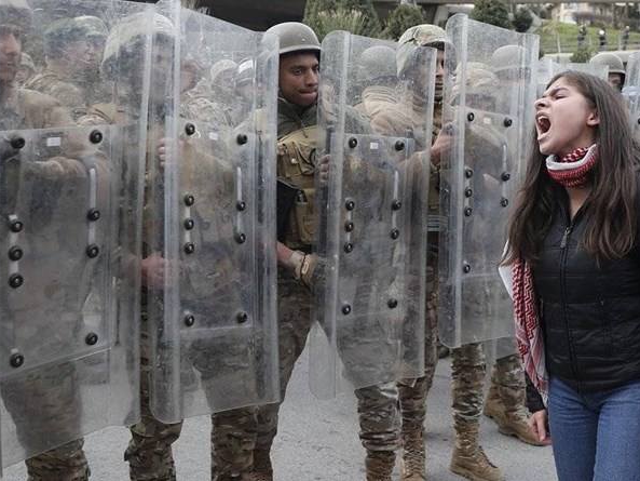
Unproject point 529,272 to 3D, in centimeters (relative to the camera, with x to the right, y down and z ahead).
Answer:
(59, 9, 255)

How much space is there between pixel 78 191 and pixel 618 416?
157 centimetres

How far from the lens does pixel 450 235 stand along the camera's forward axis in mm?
3546

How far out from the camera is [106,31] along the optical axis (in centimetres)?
258

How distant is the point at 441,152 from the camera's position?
3.54 metres

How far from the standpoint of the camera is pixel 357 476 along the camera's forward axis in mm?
4208

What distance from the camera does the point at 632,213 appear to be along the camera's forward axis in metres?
2.27

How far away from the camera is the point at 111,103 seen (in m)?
2.63

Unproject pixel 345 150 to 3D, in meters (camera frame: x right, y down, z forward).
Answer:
(0.09, -0.31, 3.13)

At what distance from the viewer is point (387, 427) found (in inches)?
142

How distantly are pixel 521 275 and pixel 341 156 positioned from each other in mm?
831

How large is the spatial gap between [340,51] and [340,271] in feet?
2.50

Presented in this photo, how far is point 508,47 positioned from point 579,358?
1710 mm

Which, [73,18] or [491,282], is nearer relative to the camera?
[73,18]

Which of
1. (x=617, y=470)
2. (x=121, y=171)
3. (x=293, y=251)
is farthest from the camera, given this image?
(x=293, y=251)

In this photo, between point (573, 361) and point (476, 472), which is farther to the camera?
point (476, 472)

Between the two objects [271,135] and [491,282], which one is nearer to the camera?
[271,135]

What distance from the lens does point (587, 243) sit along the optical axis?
231cm

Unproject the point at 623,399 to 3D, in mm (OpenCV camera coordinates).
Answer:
(778, 407, 2296)

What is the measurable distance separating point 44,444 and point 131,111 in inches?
38.5

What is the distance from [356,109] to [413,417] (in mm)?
1483

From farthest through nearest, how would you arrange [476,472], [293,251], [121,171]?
[476,472], [293,251], [121,171]

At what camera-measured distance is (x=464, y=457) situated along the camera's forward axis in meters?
4.13
